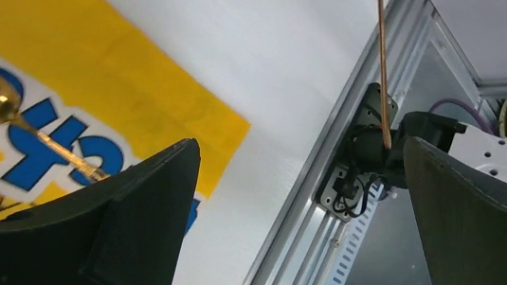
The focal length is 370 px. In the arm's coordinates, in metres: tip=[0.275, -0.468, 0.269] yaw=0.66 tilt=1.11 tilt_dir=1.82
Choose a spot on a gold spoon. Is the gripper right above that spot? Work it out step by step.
Gold spoon: at (5, 98)
Where the gripper would land: (134, 139)
Offset right in the image ≈ -0.097 m
Offset up in the image ≈ 0.031 m
Image right, in the arm's axes = (cos(yaw), sin(yaw)) = (cos(0.66), sin(0.66)) = (0.790, 0.613)
Image up, in the arm's axes = (-sin(yaw), cos(yaw)) = (-0.613, 0.790)
Move = offset right × image right + offset up × image up = -0.097 × (0.790, 0.613) + 0.031 × (-0.613, 0.790) = (-0.096, -0.035) m
Target = tip + move = (0.275, -0.468) + (-0.096, -0.035) = (0.179, -0.503) m
Distance to move = √((-0.096)² + (-0.035)²) = 0.102 m
Lined up (within 0.02 m)? 0.102 ≥ 0.02, so no
